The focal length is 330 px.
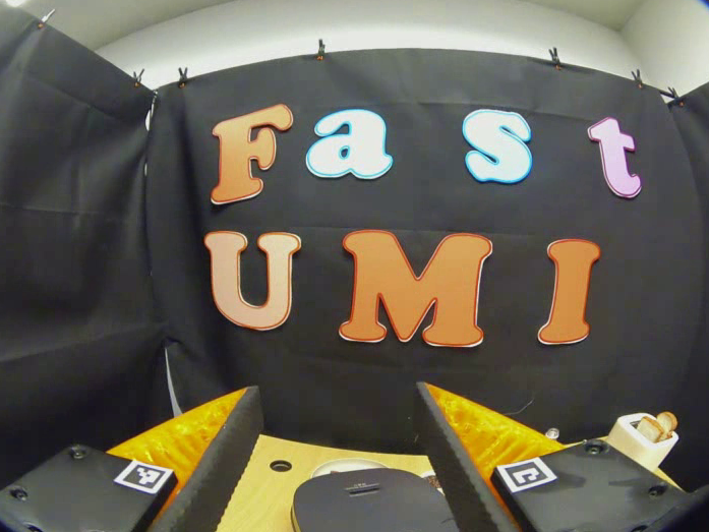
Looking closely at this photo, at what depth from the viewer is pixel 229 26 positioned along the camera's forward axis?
94.0 cm

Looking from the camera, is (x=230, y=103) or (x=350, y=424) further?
(x=230, y=103)

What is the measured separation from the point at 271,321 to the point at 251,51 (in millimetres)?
1085

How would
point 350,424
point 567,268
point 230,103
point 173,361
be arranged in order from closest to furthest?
point 567,268 < point 350,424 < point 230,103 < point 173,361

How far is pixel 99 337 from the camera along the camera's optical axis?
70.4 centimetres

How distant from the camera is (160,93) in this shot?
0.960 meters

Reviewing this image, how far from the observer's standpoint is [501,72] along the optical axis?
2.463 feet

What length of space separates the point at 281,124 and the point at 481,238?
67.6cm

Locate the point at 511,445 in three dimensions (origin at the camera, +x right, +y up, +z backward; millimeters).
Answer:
(54, -69, -86)

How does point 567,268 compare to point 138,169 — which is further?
point 138,169

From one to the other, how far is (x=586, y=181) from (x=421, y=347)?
0.690 metres

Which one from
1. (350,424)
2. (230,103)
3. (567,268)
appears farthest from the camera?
(230,103)

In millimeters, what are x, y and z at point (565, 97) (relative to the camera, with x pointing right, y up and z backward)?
(661, 573, -713)

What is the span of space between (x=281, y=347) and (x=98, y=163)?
868mm

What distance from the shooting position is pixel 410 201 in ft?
2.623

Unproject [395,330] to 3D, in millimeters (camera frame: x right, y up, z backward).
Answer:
(103, -183, -799)

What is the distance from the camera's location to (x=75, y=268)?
0.656 meters

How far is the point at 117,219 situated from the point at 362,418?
1020 mm

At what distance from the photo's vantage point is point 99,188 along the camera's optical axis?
2.438ft

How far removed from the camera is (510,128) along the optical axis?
74.9 cm

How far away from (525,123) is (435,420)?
0.929 metres

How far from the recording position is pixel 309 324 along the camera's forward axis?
33.54 inches
